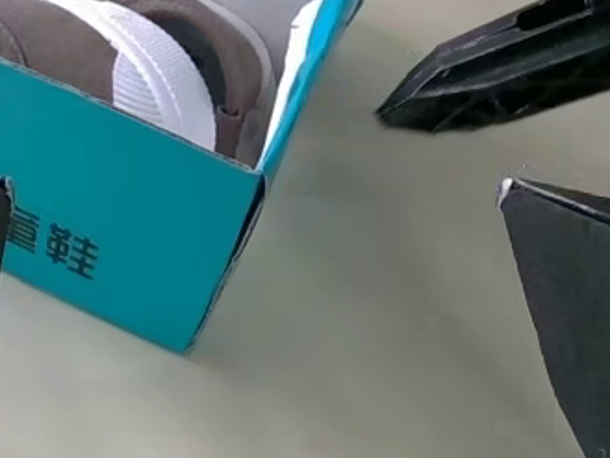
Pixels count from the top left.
The point at (8, 110) — depth in mm?

175 millimeters

Give me the depth of the point at (41, 39). Use mm.

210 millimeters

Give the 3D distance separating the point at (138, 382) and the point at (8, 110). Use mm.

85 millimeters

From the camera, how far is the point at (260, 447) in mm?

211 millimeters

What distance is the point at (542, 71) from the camera at in mm?

231 millimeters

Estimate how far from the lens the point at (138, 382) is. Use mm.

208 millimeters

What's the camera's distance to the point at (221, 338) in mm?

228 millimeters

